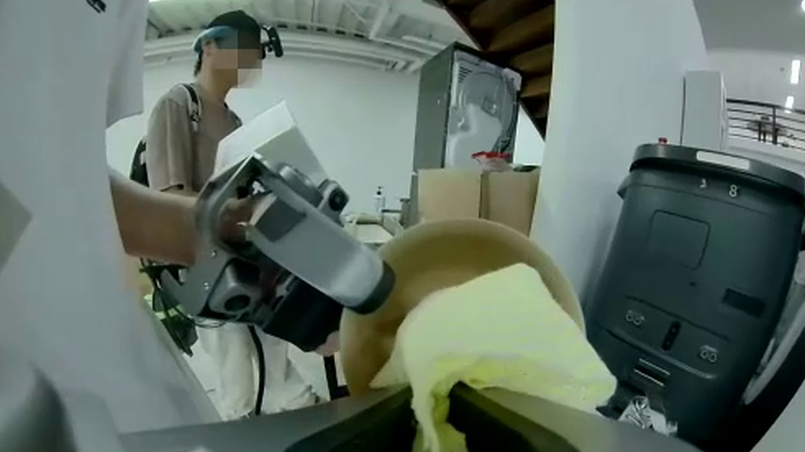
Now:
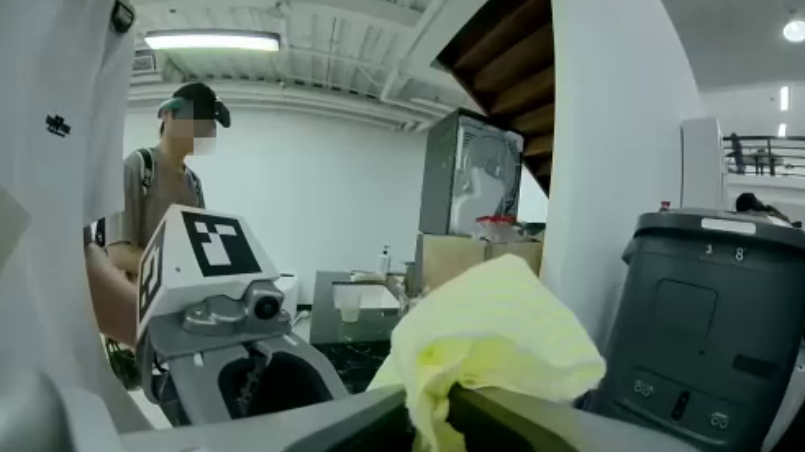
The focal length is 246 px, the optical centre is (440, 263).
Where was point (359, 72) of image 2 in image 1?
[347, 10]
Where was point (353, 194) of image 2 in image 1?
[342, 138]
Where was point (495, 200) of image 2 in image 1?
[492, 138]
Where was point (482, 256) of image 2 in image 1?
[478, 188]
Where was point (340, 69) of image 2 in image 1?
[326, 8]
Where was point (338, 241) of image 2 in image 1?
hidden
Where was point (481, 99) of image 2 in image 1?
[476, 36]
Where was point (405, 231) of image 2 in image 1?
[399, 173]
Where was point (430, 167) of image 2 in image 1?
[423, 106]
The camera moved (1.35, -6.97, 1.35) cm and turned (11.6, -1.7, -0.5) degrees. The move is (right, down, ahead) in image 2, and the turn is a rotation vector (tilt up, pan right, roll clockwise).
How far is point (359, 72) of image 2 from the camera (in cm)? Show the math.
Same point in image 1: (347, 10)
Lens distortion: too large to triangulate
Depth ≈ 223.0 cm
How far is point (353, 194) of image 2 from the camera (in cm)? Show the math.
Same point in image 1: (342, 138)
Lens distortion: too large to triangulate
Depth ≈ 293.2 cm
